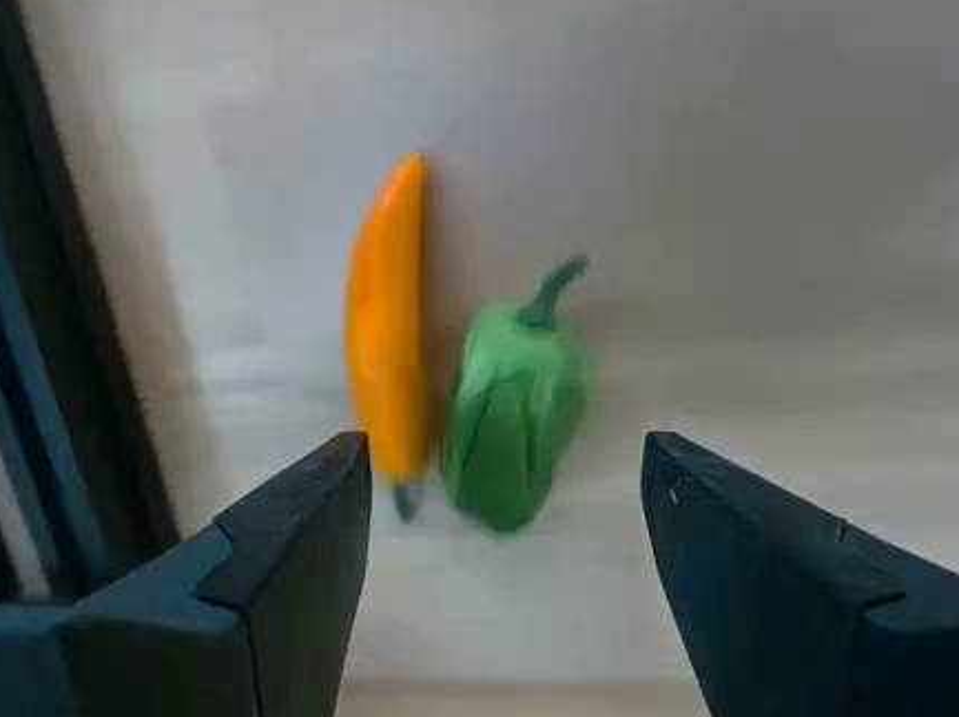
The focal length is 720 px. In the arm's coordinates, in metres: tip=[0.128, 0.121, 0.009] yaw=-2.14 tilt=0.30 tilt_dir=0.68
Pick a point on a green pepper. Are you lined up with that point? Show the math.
Green pepper: at (512, 410)
Going straight down, the gripper lands at: (528, 445)
Gap right in the image ≈ -0.002 m
Gap up in the image ≈ 0.006 m
Image right, in the arm's axes = (cos(yaw), sin(yaw)) = (cos(-2.14), sin(-2.14)) = (-0.539, -0.842)
Image up, in the arm's axes = (-sin(yaw), cos(yaw)) = (0.842, -0.539)
Move = gap right × image right + gap up × image up = -0.002 × (-0.539, -0.842) + 0.006 × (0.842, -0.539) = (0.006, -0.002) m
Goal = tip + move = (0.128, 0.121) + (0.006, -0.002) = (0.134, 0.119) m
Distance to move = √(0.006² + (-0.002)²) = 0.006 m
Lined up (within 0.02 m)? 0.006 < 0.02, so yes
